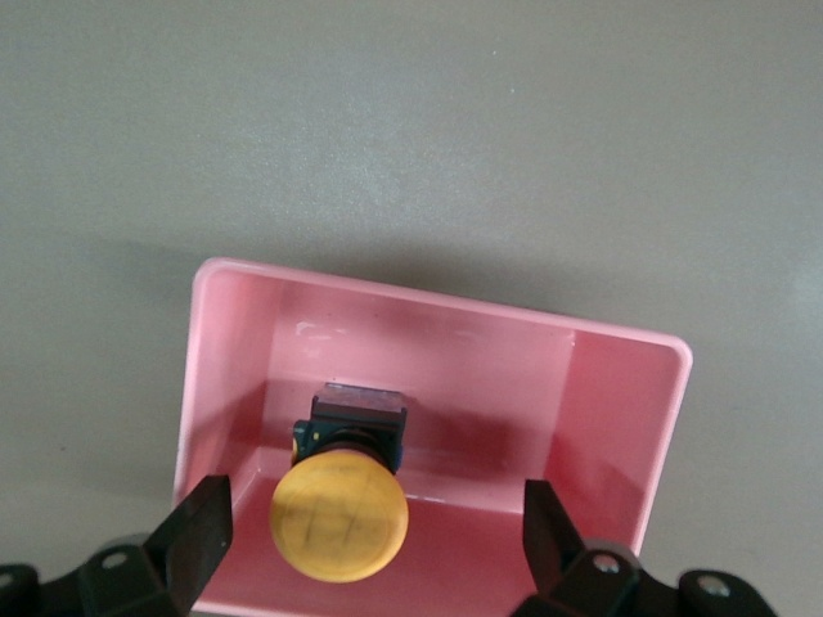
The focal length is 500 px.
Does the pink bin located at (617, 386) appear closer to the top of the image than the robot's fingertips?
Yes.
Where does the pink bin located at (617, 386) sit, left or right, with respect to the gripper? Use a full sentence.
In the photo, the pink bin located at (617, 386) is found to the right of the gripper.
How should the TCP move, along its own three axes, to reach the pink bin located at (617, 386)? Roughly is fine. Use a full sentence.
The fingertips will meet the pink bin located at (617, 386) after a gripper-frame move of 8 cm right, 3 cm up and 2 cm forward.
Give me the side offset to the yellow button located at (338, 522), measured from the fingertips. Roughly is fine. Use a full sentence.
Compared with the fingertips, the yellow button located at (338, 522) sits off to the side by 1 cm left.
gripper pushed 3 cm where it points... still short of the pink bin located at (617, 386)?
No.
